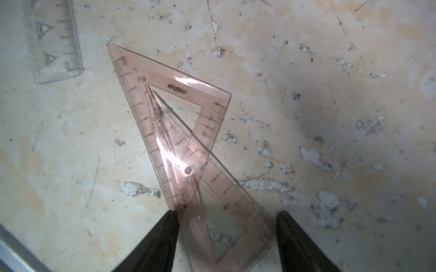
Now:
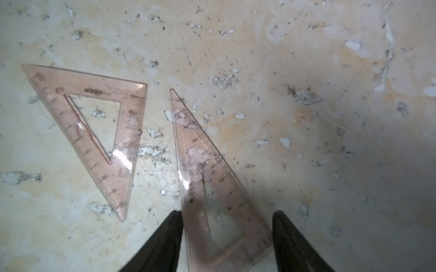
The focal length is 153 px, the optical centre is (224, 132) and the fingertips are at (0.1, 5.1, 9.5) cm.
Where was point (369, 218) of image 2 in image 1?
out of view
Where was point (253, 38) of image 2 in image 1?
[405, 86]
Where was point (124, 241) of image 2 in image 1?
out of view
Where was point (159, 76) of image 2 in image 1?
[300, 110]
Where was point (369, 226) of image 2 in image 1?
out of view
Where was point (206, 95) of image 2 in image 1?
[346, 139]
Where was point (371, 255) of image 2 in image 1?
out of view
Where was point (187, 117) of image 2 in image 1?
[322, 158]
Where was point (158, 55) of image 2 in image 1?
[302, 88]
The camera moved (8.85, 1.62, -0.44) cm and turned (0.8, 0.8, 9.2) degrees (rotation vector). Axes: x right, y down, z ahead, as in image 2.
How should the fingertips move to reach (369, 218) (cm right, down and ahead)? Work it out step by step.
Same point in image 1: out of view, so can't triangulate
Estimated depth ≈ 10.2 cm
Right of the camera ≈ 9.7 cm
Down from the camera ≈ 5.4 cm
Offset = (right, down, depth) − fingertips = (9.7, 5.4, 10.2) − (0.1, 5.1, 9.5) = (9.6, 0.3, 0.7) cm
Between the fingers? no
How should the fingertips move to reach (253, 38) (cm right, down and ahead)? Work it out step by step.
Same point in image 1: (405, 86)
Lens distortion: small
With the camera's turn undone = (405, 86) rotated by (-0.8, -0.8, -9.2) degrees = (390, 61)
Disparity in x = 390 − 253 = 137 px
Pixels from centre = 390 − 224 = 166 px
Depth = (focal length × move right − pixels from centre × move ahead) ÷ disparity = (153 × 8.85 − 166 × (-0.44)) ÷ 137 = (1354.05 − (-73.04)) ÷ 137 = 1427.09 ÷ 137 = 10.4 cm
Right of the camera ≈ 2.0 cm
Down from the camera ≈ -6.0 cm
Offset = (right, down, depth) − fingertips = (2.0, -6.0, 10.4) − (0.1, 5.1, 9.5) = (1.9, -11.1, 0.9) cm
Between the fingers? no
